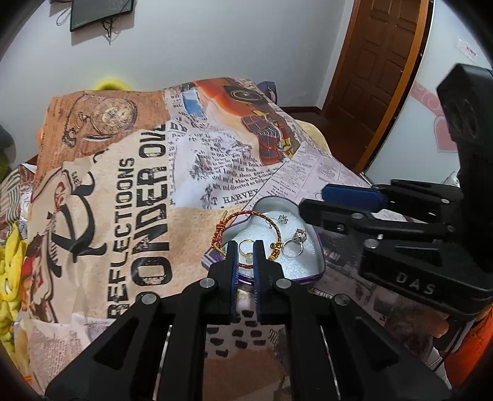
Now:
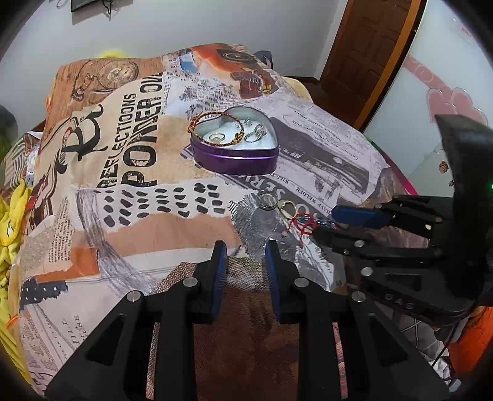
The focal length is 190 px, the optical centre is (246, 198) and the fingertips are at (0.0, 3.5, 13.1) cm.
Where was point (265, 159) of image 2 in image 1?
[311, 282]
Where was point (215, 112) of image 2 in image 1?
[242, 208]
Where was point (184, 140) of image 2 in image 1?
[203, 241]
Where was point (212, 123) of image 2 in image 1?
[241, 225]
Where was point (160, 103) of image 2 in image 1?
[166, 178]
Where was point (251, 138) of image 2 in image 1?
[290, 249]
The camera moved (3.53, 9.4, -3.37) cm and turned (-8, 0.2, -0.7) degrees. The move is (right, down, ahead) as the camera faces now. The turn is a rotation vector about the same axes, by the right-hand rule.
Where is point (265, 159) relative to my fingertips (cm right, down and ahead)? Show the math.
Match in image 1: (311, 282)
Lens distortion: too large to triangulate
Depth by eye ≈ 19.2 cm
Right of the camera = (x − centre x) × depth / focal length = (265 − 246) × 19.2 / 190 = 1.9 cm
Down from the camera = (y − centre y) × depth / focal length = (159 − 198) × 19.2 / 190 = -3.9 cm
From the fingertips = (right, down, depth) − fingertips = (1.9, -3.9, 19.2) − (0.0, 3.5, 13.1) = (1.9, -7.4, 6.1) cm
Between the fingers? no
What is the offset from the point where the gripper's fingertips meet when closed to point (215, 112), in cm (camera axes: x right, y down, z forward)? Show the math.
Match in image 1: (242, 208)
Lens distortion: too large to triangulate
Depth by eye ≈ 21.7 cm
Right of the camera ≈ -4.0 cm
Down from the camera ≈ -10.7 cm
From the fingertips = (right, down, depth) − fingertips = (-4.0, -10.7, 21.7) − (0.0, 3.5, 13.1) = (-4.0, -14.2, 8.6) cm
Between the fingers? no
